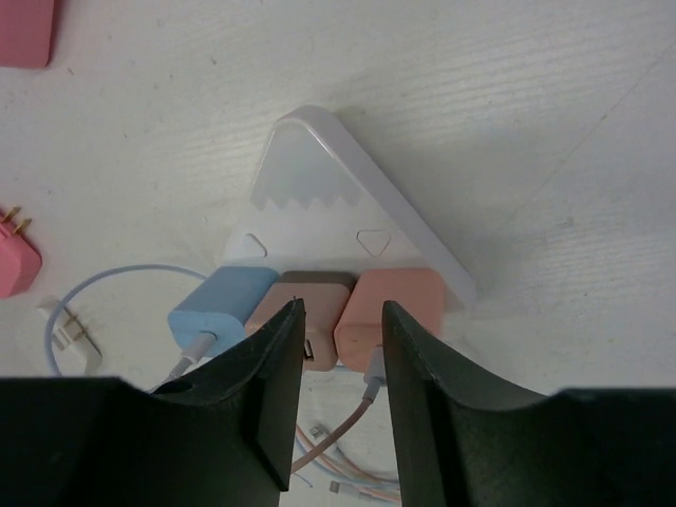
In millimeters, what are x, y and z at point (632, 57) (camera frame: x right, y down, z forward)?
(123, -87, 177)

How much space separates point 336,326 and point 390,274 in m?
0.042

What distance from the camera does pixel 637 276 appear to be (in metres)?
0.200

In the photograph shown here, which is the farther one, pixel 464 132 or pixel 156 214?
pixel 156 214

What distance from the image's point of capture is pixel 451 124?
0.206 meters

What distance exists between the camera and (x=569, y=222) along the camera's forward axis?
7.97 inches

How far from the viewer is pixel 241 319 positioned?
189mm

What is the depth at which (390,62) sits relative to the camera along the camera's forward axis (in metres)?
0.206

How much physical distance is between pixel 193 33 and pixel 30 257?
0.214 m

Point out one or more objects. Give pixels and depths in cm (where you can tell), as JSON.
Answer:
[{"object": "salmon plug", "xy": [411, 305]}, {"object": "white triangular socket", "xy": [317, 169], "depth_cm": 20.6}, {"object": "brown plug", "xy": [317, 286], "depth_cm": 20.9}, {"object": "blue plug", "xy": [222, 305], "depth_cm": 19.4}]

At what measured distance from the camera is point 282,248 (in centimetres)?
22.9

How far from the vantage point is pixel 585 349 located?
21.7 cm

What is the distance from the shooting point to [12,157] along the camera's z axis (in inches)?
11.82

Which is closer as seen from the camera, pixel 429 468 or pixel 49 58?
pixel 429 468

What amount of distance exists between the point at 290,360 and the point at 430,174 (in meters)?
0.140

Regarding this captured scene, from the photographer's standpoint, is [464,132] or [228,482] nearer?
[228,482]

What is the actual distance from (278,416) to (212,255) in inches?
7.71

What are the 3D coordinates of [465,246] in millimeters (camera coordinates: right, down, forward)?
(63, -7, 221)
